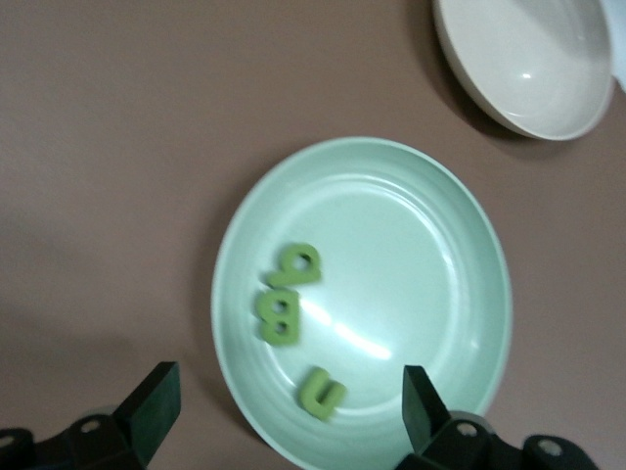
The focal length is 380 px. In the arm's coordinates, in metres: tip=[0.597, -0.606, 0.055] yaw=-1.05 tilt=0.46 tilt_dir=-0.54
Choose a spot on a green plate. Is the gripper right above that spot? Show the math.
Green plate: at (414, 288)
Going straight down, the gripper lands at: (261, 362)
Offset right in the image: about 0.108 m
Offset up in the image: about 0.040 m
Image right, in the arm's axes = (cos(yaw), sin(yaw)) = (cos(-1.05), sin(-1.05)) = (0.498, -0.867)
Image up, in the arm's axes = (-sin(yaw), cos(yaw)) = (0.867, 0.498)
Move = offset right * image right + offset up * image up = 0.108 * (0.498, -0.867) + 0.040 * (0.867, 0.498) = (0.088, -0.074) m
Target = tip + move = (0.597, -0.606) + (0.088, -0.074) = (0.685, -0.680) m
Distance to move = sqrt(0.088^2 + (-0.074)^2) = 0.115 m
Lined up (within 0.02 m)? 0.115 >= 0.02, so no
